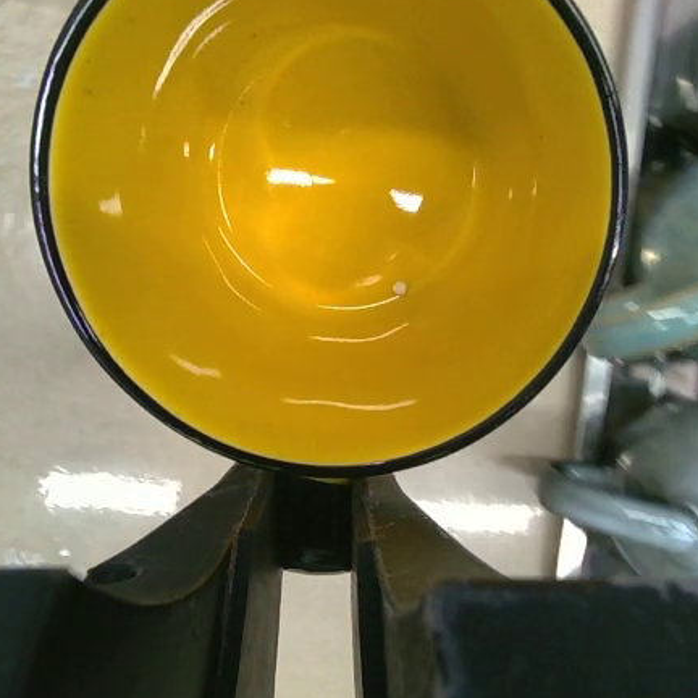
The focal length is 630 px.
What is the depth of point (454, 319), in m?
0.123
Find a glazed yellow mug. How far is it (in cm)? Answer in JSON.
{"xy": [332, 176], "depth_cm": 12.8}
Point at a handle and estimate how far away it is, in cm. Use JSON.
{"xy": [572, 491], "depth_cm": 23.9}
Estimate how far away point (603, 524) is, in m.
0.231
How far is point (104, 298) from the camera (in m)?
0.103
